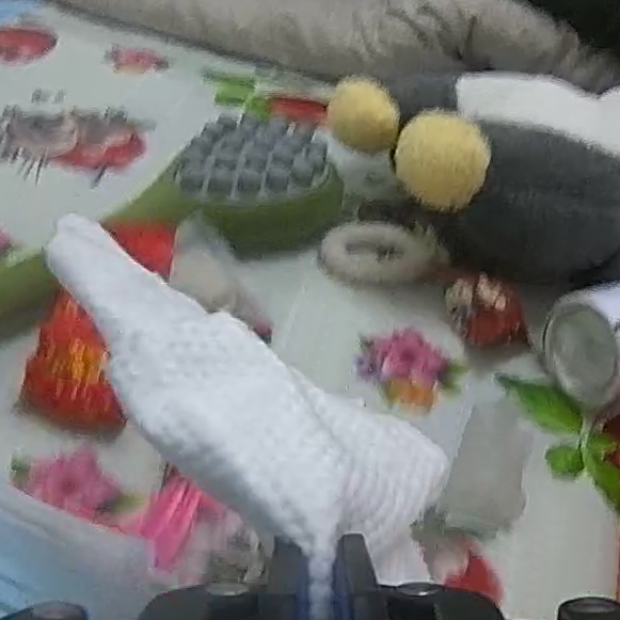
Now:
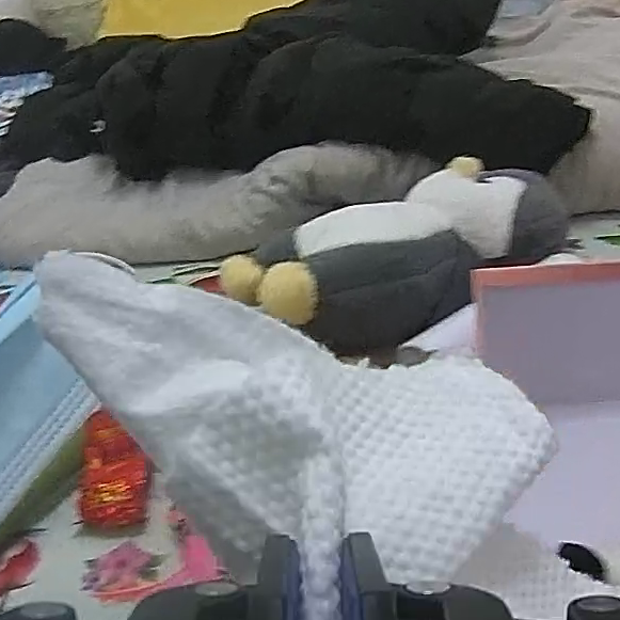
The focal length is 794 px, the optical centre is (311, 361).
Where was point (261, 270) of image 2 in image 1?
[401, 113]
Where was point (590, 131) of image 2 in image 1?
out of view
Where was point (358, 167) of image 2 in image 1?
[533, 36]
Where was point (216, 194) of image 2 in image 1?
[338, 1]
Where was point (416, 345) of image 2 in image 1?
[595, 305]
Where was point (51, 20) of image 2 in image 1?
out of view
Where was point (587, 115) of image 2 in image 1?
out of view
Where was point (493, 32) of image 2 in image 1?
out of view
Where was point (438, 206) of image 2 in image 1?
out of view
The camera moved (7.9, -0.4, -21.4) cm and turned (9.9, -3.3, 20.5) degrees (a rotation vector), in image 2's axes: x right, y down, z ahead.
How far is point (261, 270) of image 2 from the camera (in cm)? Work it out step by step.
Match in image 1: (401, 113)
Lens distortion: too large to triangulate
Estimated depth ≈ 69.3 cm
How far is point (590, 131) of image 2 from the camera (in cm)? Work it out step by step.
Match in image 1: out of view, so can't triangulate
Estimated depth ≈ 82.0 cm
